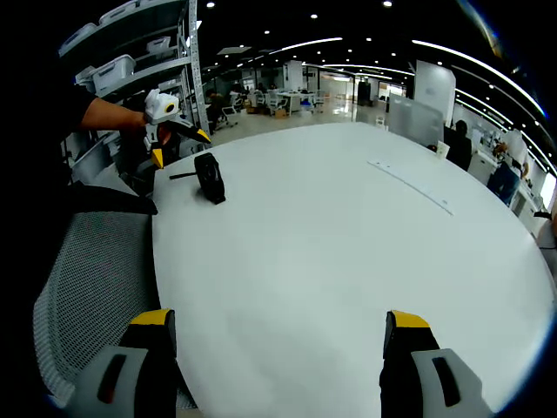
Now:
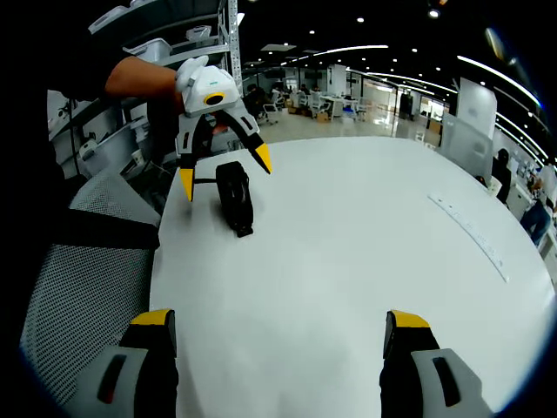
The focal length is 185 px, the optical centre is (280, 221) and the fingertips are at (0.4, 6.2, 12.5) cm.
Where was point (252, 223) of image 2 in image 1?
[224, 193]
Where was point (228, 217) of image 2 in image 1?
[206, 191]
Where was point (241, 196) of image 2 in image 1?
[214, 175]
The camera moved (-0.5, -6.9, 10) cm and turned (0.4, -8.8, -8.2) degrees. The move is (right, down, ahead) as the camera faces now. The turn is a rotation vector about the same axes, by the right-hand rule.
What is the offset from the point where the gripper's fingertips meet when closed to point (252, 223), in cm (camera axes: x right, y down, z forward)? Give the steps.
Match in image 1: (224, 193)
Lens distortion: small
Corrected for the turn = (224, 193) rotated by (-0.4, 8.8, 8.2) degrees = (258, 190)
Disparity in y = 190 - 223 = -33 px
Pixels from centre = 190 - 221 = -31 px
Depth = (focal length * move down - pixels from centre * move ahead) / disparity = (185 * (-6.9) - (-31) * 10) / (-33) = (-1276.5 - (-310)) / (-33) = -966.5 / (-33) = 29.3 cm
Right of the camera = (x - centre x) * depth / focal length = (252 - 280) * 29.3 / 185 = -4.4 cm
Down from the camera = (y - centre y) * depth / focal length = (223 - 221) * 29.3 / 185 = 0.3 cm
From the fingertips = (right, down, depth) - fingertips = (-4.4, 0.3, 29.3) - (0.4, 6.2, 12.5) = (-4.8, -5.9, 16.8) cm
Would closing now pinch that exact spot? no
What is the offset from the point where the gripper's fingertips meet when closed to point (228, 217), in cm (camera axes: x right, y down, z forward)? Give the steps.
Match in image 1: (206, 191)
Lens distortion: too large to triangulate
Depth ≈ 28.1 cm
Right of the camera ≈ -8.1 cm
Down from the camera ≈ -0.7 cm
From the fingertips = (right, down, depth) - fingertips = (-8.1, -0.7, 28.1) - (0.4, 6.2, 12.5) = (-8.5, -6.9, 15.6) cm
Would closing now pinch that exact spot? no
